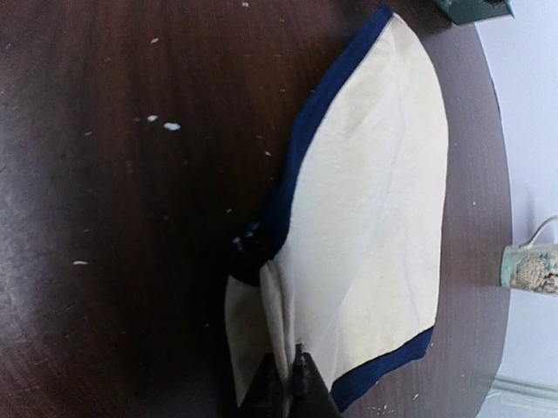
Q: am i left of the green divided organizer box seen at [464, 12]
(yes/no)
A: Yes.
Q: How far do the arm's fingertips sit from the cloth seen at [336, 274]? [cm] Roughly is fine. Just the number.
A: 5
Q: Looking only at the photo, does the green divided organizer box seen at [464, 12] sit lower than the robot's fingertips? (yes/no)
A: No.
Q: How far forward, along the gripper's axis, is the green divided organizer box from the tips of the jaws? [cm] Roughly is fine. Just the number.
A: 26
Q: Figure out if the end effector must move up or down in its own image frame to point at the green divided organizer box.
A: up
